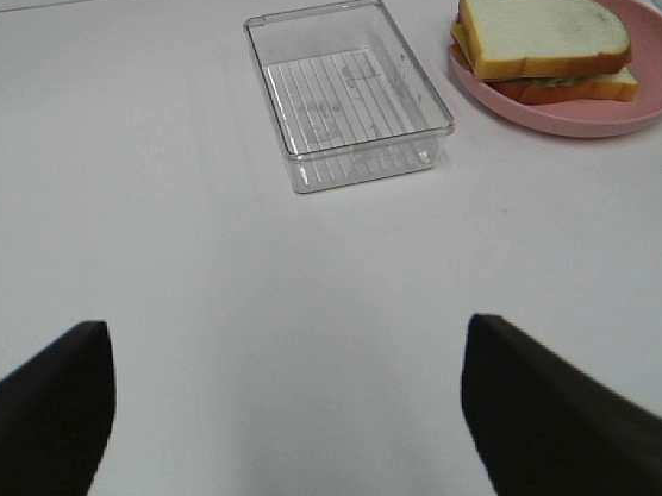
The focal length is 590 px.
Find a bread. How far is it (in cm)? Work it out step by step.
Position in the image: (532, 33)
Edges: (466, 36), (628, 33)
Apparent size = sqrt((628 - 466)**2 + (36 - 33)**2) = 162 px
Real size ~ 13.4 cm
Distance = focal length * real size / apparent size = 590 * 13.4 / 162 = 48.8 cm
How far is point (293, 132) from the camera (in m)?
0.52
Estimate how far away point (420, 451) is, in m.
0.34
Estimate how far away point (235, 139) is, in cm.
51.5
